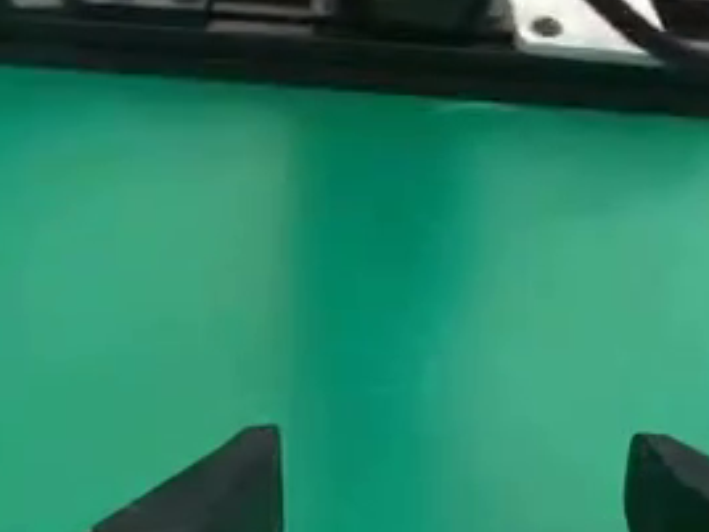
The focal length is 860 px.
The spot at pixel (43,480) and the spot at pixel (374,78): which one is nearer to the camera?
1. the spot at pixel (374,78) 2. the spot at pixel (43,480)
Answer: 2
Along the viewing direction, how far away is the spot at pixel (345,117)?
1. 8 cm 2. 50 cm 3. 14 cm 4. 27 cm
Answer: 4
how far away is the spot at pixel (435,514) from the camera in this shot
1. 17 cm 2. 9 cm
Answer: 1
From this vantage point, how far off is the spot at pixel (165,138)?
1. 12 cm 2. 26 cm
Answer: 2
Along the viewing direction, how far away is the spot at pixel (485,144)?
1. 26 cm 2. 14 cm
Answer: 1
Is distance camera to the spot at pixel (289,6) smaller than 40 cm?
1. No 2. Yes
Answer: 2
